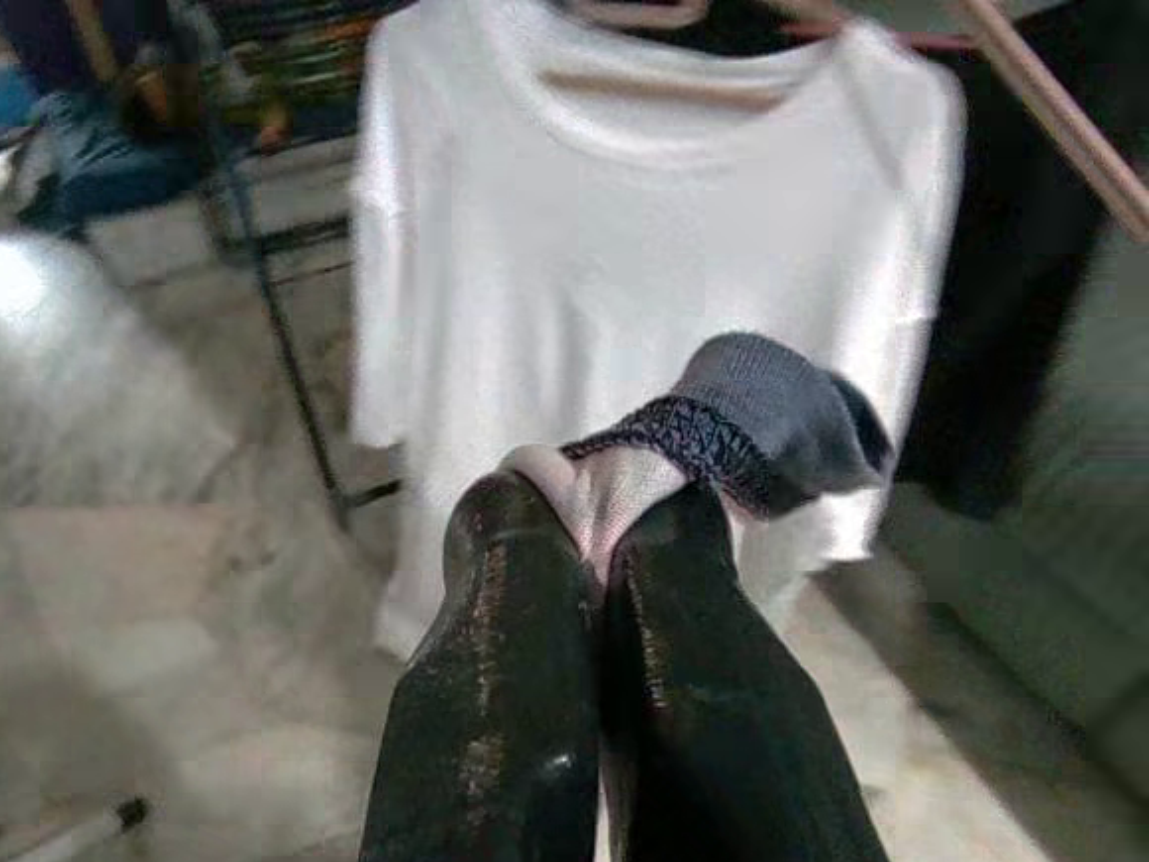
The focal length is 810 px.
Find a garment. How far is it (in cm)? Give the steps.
Location: (557, 242)
Edges: (357, 326), (926, 326)
Apparent span = 926 - 357 = 569 px
True span ≈ 45.1 cm
Distance from the camera = focal length · true span / apparent span = 810 · 45.1 / 569 = 64.2 cm
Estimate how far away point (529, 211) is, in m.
0.59
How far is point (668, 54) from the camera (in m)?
0.50
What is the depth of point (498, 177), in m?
0.58
